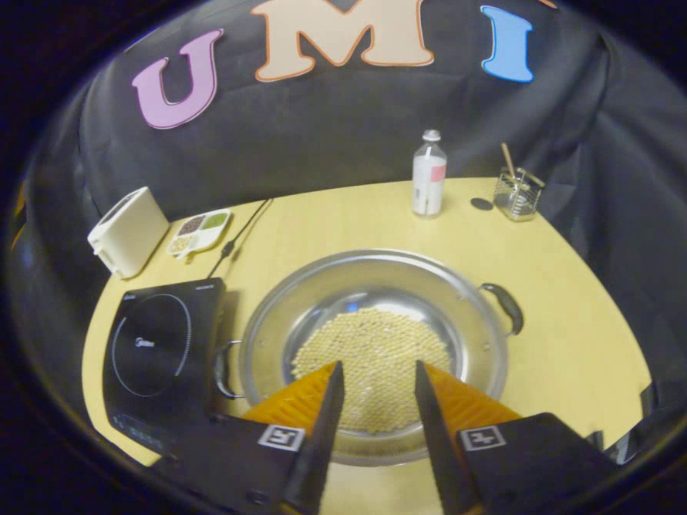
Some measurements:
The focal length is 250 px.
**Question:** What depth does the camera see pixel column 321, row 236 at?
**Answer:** 46.7 cm

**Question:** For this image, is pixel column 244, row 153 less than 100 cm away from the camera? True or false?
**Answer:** True

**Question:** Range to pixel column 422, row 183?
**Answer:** 41.2 cm

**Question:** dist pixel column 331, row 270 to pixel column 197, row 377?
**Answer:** 23.0 cm

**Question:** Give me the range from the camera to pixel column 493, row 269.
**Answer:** 34.6 cm

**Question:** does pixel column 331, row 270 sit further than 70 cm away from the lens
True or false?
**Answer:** False

